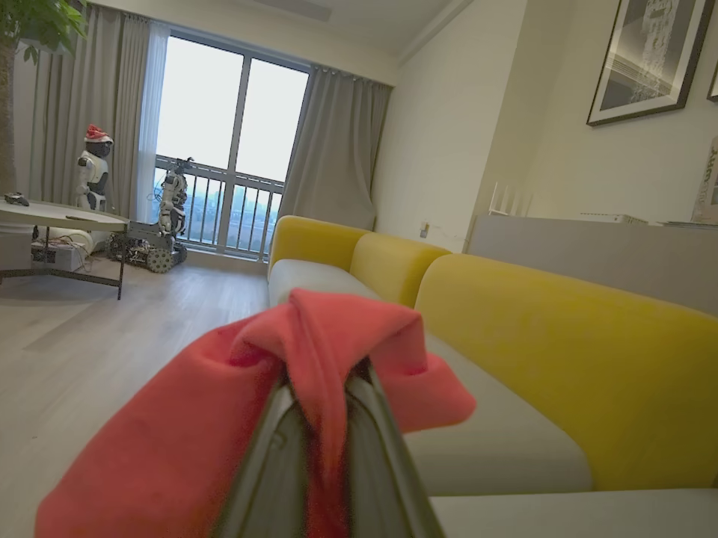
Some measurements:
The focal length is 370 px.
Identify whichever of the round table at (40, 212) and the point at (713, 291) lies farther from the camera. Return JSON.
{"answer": "round table at (40, 212)"}
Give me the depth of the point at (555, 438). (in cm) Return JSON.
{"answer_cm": 84}
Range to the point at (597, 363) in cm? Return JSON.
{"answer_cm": 89}
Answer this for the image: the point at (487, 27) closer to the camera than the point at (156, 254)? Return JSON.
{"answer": true}
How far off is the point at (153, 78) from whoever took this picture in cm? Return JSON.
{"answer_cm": 314}
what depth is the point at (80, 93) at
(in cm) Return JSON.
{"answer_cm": 289}
